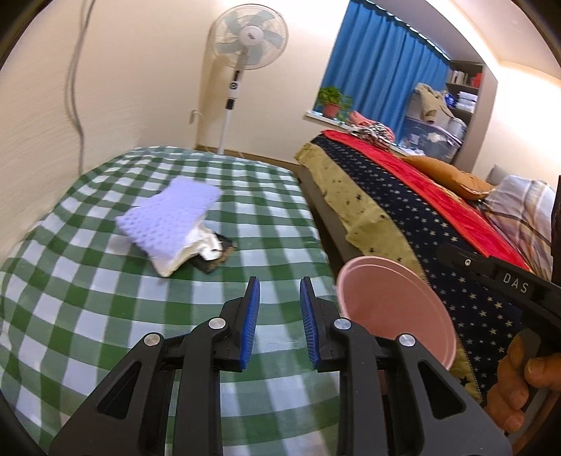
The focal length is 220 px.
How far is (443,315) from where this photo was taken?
0.968 ft

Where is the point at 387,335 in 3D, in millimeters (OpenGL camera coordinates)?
(236, -235, -394)

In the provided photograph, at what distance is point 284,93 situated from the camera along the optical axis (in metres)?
1.32

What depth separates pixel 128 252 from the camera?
217mm

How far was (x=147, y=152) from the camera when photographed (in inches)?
18.79

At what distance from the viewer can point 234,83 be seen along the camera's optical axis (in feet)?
3.49

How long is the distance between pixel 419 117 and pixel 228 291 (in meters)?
2.61

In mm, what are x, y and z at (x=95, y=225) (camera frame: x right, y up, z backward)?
(-258, 6, -221)

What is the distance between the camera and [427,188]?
45.9 cm

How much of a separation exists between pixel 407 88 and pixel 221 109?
2.13m

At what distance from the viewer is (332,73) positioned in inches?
69.35

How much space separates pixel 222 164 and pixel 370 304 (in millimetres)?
479

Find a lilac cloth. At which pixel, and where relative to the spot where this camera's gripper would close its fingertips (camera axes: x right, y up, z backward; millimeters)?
[168,214], offset (-133, 53, -104)

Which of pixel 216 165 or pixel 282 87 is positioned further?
pixel 282 87

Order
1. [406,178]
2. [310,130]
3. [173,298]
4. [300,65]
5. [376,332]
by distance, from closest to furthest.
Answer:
[173,298]
[376,332]
[406,178]
[300,65]
[310,130]

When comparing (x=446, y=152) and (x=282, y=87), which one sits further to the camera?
(x=446, y=152)

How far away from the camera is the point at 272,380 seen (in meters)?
0.15

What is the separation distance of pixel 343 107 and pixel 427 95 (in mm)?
1107
